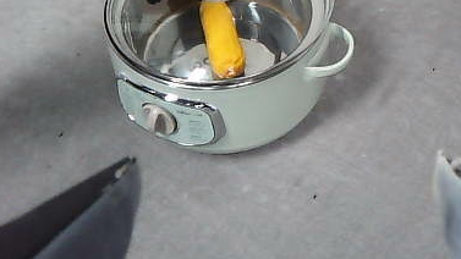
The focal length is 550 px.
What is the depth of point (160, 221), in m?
0.568
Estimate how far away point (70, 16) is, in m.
0.747
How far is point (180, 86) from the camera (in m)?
0.517
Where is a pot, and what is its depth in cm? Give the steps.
Location: (171, 97)
Opposite edges: (116, 80), (333, 0)
Apparent size = √((333 - 116)² + (80 - 0)²) = 231 px
Actual size ≈ 23.5 cm
Depth = focal length × actual size / apparent size = 550 × 23.5 / 231 = 56.0 cm
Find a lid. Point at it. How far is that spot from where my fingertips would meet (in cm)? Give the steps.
Where the fingertips would meet: pixel (296, 171), depth ≈ 13.4 cm
Lid: pixel (283, 11), depth ≈ 66.0 cm
Ahead = object depth - fingertip depth = 66.0 - 13.4 = 52.6 cm
Right of the fingertips ≈ -1.7 cm
Down from the fingertips ≈ -9.1 cm
Straight-line distance = √(ahead² + right² + down²) = √(52.6² + (-1.7)² + (-9.1)²) = 53.4 cm
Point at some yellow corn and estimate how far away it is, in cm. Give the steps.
Location: (226, 54)
Opposite edges: (205, 42), (236, 35)
Apparent size = √((236 - 205)² + (42 - 35)²) = 32 px
Actual size ≈ 3.5 cm
Depth = focal length × actual size / apparent size = 550 × 3.5 / 32 = 60.2 cm
